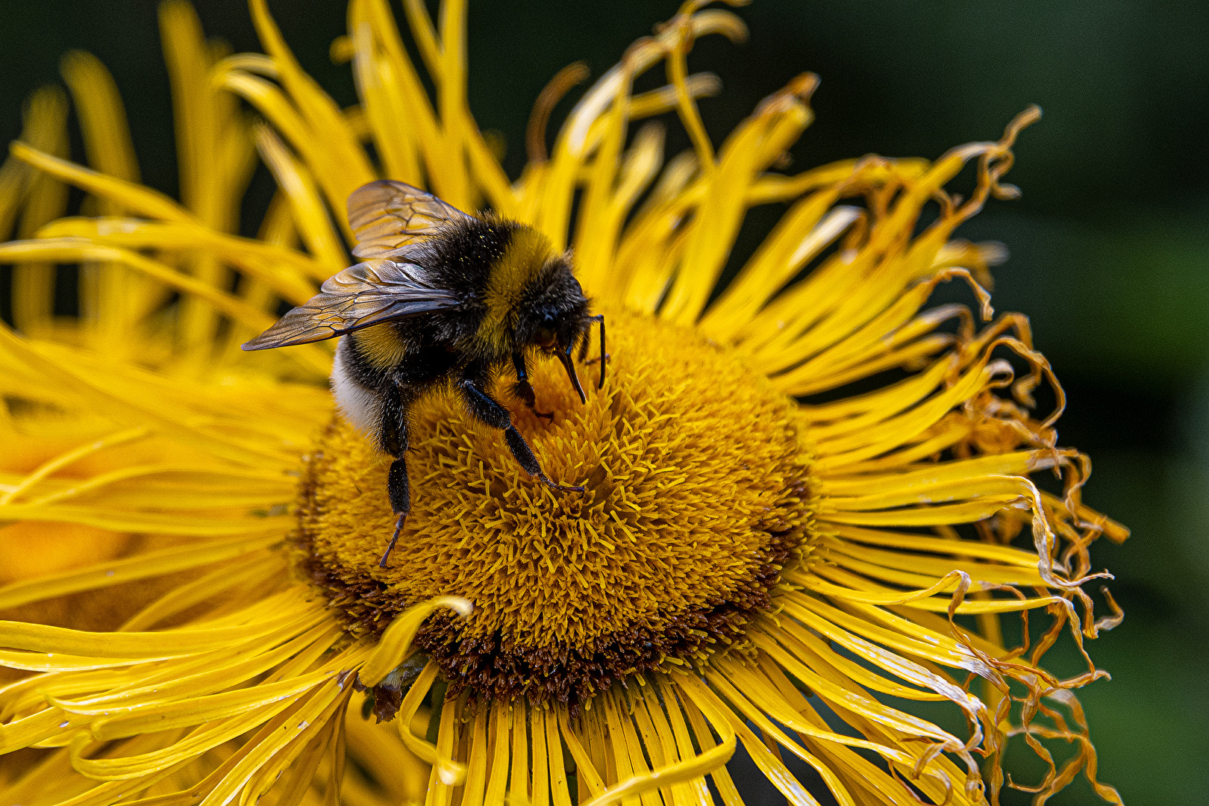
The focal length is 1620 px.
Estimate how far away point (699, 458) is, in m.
0.100
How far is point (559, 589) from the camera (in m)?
0.096
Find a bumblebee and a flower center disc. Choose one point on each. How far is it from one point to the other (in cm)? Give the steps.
Bumblebee: at (439, 322), depth ≈ 9.8 cm
Flower center disc: at (572, 551), depth ≈ 9.7 cm
Gap in the image plane ≈ 1.6 cm
Depth gap = 9.8 - 9.7 = 0.1 cm
Distance = √(gap in the image plane² + depth gap²) = √(1.6² + 0.1²) = 1.6 cm
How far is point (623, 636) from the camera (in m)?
0.097
